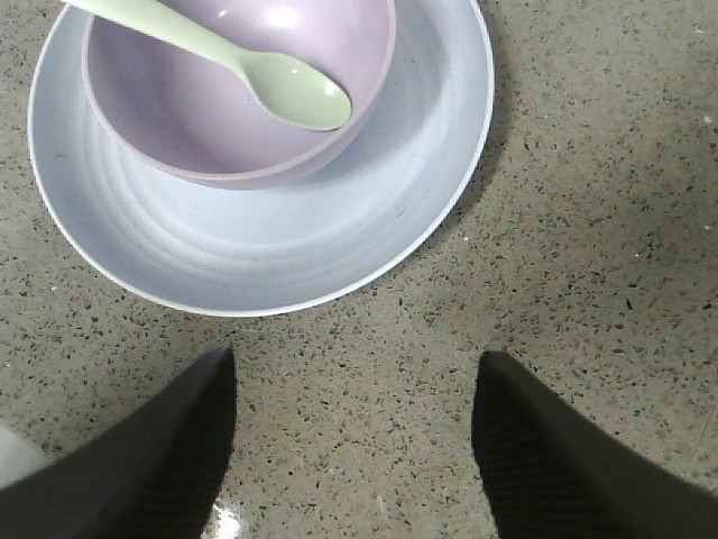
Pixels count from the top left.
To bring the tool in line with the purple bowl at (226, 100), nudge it left.
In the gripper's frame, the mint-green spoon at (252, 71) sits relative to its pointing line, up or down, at 2.2 inches up.
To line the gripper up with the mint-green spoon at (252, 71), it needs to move 1.8 inches left.
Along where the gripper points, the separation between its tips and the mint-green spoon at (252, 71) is 6.7 inches.
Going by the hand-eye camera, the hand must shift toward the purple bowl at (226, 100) up.
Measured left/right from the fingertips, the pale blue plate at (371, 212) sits 0.3 inches right.
